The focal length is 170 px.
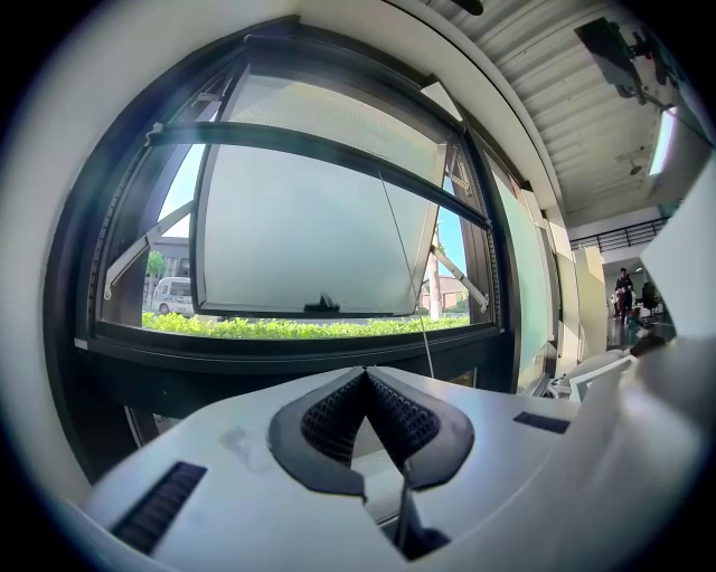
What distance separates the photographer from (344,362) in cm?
18.4

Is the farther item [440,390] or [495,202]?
[495,202]

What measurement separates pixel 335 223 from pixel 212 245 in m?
0.377

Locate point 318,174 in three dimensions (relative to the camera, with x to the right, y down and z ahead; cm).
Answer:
(-13.2, -33.8, 45.5)

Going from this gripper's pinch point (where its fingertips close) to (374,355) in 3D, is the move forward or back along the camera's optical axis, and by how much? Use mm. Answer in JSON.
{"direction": "forward", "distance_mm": 91}

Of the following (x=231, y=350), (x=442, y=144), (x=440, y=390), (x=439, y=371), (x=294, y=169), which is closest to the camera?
(x=440, y=390)

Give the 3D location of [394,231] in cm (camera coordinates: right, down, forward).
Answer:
(12.3, -20.1, 61.3)

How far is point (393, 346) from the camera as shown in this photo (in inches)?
9.06

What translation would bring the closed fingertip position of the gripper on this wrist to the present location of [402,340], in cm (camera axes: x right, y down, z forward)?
(5.3, 3.0, 13.3)

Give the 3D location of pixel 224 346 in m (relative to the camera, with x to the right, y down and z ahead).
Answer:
(-0.144, 0.065, 0.143)

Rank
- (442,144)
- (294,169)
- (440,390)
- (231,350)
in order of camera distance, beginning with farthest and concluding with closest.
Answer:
1. (442,144)
2. (294,169)
3. (231,350)
4. (440,390)

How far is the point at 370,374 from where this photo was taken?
96 millimetres

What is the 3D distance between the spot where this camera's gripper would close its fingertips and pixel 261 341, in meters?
0.129

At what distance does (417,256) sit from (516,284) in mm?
380

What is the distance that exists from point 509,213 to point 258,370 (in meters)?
1.331

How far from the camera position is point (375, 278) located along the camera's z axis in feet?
2.063

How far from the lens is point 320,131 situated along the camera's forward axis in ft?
1.348

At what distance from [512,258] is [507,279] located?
0.078 m

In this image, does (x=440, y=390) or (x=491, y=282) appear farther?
(x=491, y=282)

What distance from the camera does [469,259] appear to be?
520mm

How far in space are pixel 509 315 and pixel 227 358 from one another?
0.615 metres

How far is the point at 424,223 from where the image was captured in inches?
25.83

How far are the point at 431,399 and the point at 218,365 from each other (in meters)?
0.188

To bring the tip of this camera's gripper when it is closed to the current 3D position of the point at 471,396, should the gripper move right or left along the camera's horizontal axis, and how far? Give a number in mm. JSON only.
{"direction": "right", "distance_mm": 40}

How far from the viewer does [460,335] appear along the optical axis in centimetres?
30.1

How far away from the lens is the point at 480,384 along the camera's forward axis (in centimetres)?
43.9
